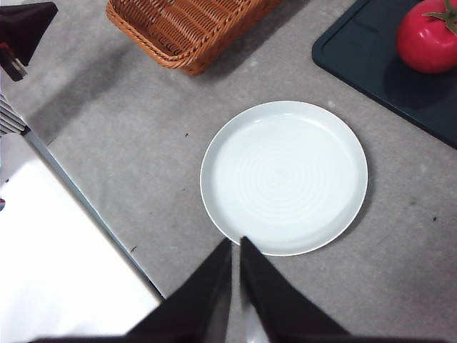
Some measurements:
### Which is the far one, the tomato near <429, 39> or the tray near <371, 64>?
The tray.

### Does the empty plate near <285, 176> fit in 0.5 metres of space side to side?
Yes.

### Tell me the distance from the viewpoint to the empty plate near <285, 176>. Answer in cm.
37.2 centimetres.

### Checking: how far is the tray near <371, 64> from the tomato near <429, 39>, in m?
0.075 metres.

